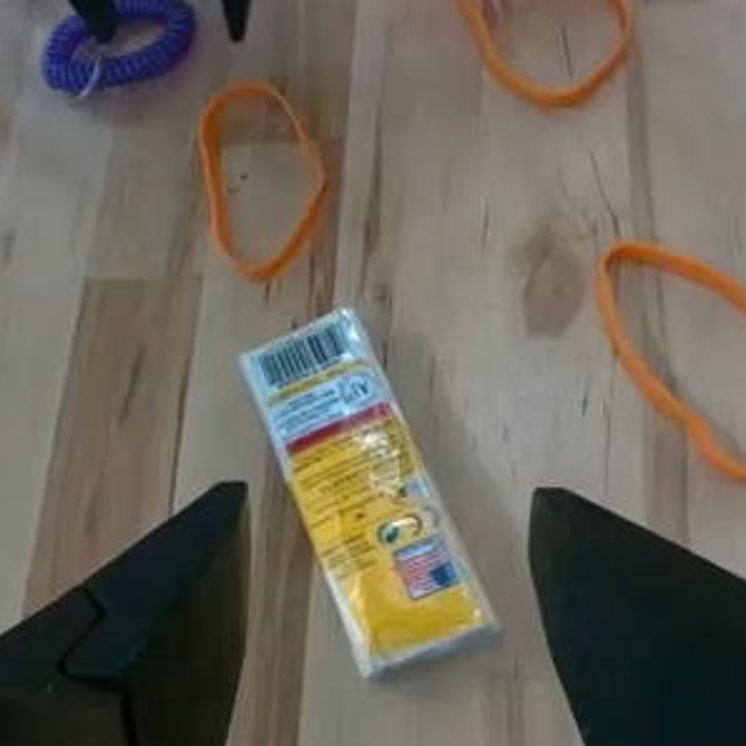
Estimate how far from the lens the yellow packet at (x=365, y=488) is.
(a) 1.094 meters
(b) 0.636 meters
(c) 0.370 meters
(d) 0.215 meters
d
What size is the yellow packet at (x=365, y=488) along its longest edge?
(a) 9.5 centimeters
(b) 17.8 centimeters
a
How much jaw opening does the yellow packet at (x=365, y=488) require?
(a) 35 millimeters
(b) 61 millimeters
a
